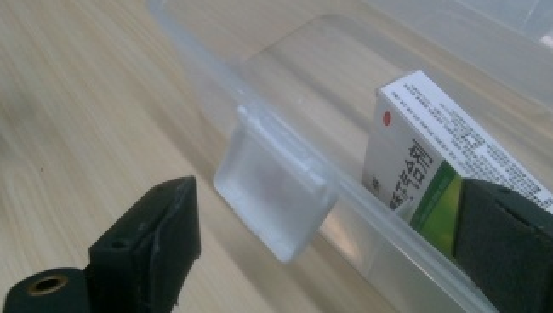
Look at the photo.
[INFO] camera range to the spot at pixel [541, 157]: 10.5 inches
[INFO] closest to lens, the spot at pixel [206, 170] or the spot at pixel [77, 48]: The spot at pixel [206, 170]
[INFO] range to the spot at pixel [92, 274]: 2.6 inches
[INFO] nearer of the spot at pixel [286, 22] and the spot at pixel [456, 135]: The spot at pixel [456, 135]
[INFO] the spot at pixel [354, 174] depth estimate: 10.8 inches
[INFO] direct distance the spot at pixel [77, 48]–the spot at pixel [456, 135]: 14.5 inches
